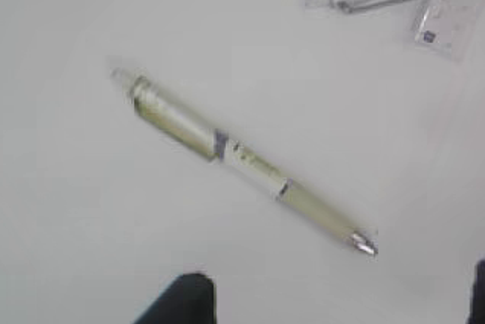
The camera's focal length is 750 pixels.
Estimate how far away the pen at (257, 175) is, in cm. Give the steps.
Real span ≈ 14.7 cm
Edges: (113, 75), (369, 254)
Span in the image = sqrt((369 - 113)^2 + (254 - 75)^2) = 312 px
Depth = focal length * real span / span in the image = 750 * 14.7 / 312 = 35.3 cm
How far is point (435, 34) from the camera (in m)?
0.37
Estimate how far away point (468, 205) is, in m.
0.37
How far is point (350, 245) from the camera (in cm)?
36.2
